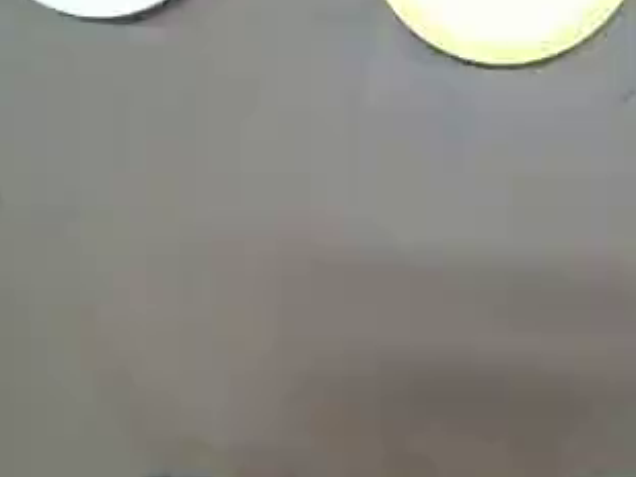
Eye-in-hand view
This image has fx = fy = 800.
The 3D distance between the spot at pixel (406,401) and the spot at pixel (474,227) comes to 13.8 centimeters.
The picture puts the spot at pixel (474,227) at a depth of 54.9 centimeters.
Measured in 3D, the distance from the spot at pixel (348,62) to the spot at pixel (472,200) is 12.7 centimeters.
Measured in 3D, the distance from the spot at pixel (219,1) to the spot at pixel (241,206) is 14.2 centimeters.
The depth of the spot at pixel (472,200) is 54.7 centimeters.
